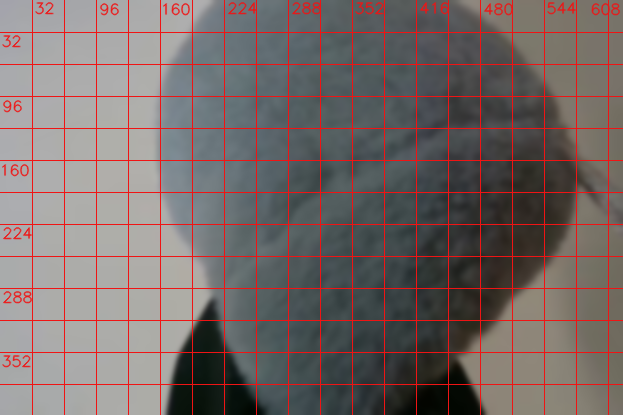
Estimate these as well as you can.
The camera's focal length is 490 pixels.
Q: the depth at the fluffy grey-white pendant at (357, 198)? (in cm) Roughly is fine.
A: 6 cm from the camera.
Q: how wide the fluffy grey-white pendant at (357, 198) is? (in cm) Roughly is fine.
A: About 6 cm across.
